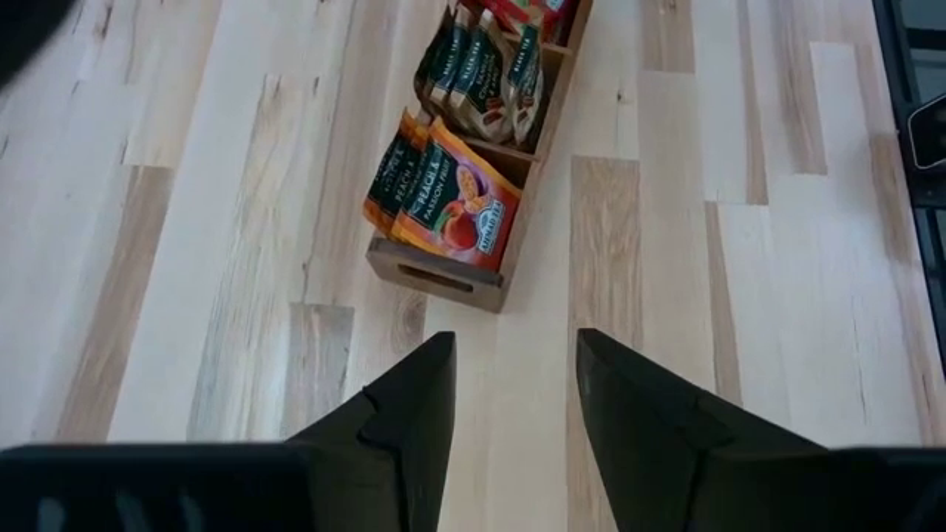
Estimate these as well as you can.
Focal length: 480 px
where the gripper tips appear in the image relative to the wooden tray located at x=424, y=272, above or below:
below
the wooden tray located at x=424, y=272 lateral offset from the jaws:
3.9 centimeters to the left
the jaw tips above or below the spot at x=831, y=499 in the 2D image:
above
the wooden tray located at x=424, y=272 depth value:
26.5 centimeters
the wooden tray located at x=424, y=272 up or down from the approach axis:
down
